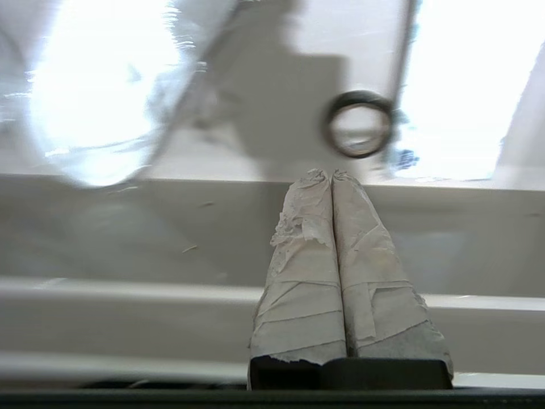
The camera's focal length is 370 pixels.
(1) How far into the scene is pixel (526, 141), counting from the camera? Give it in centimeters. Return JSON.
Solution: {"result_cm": 35.8}
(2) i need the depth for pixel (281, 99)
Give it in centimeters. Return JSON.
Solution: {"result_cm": 35.5}
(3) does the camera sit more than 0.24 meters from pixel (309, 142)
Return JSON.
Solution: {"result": true}
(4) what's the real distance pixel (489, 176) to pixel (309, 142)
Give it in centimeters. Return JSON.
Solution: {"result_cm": 19.9}
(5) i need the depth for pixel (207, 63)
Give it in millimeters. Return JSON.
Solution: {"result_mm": 340}
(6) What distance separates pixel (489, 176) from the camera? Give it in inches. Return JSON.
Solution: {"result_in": 15.0}
